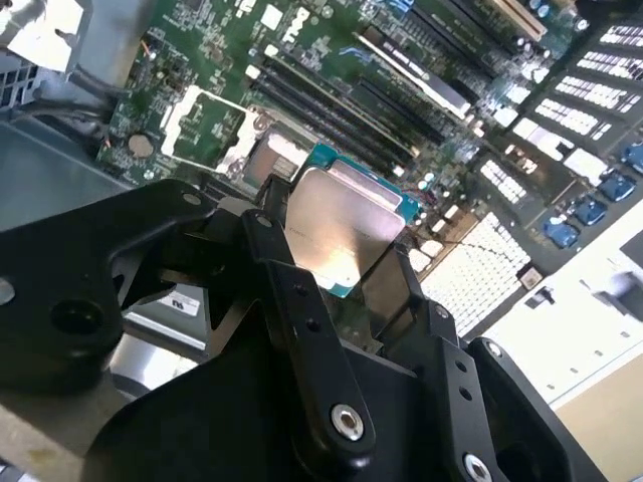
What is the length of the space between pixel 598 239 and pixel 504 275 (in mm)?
71

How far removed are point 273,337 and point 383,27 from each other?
29.4 cm

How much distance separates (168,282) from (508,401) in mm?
90

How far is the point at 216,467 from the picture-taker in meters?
0.06

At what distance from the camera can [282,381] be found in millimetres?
70

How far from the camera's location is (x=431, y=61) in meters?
0.31

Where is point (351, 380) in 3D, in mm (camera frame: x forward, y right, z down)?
(71, 5, 25)

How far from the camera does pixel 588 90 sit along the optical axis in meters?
0.28

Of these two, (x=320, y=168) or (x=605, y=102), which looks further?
(x=605, y=102)

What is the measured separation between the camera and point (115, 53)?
322mm

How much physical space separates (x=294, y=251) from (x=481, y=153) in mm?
267

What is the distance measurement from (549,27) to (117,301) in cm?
35.7

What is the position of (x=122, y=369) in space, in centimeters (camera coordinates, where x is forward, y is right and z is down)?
(40.8, -20.5, 13.3)

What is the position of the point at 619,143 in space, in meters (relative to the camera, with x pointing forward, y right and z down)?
(0.240, 0.183, -0.060)

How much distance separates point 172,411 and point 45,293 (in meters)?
0.03

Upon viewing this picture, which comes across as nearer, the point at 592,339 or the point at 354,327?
the point at 354,327

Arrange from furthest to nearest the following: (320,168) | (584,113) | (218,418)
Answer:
(584,113) → (320,168) → (218,418)

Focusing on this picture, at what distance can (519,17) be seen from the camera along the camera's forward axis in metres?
0.28

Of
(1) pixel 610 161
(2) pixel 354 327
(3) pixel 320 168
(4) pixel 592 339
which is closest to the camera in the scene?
(3) pixel 320 168

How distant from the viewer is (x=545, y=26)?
0.952ft

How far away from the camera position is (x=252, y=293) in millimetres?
90

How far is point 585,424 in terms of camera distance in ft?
6.52
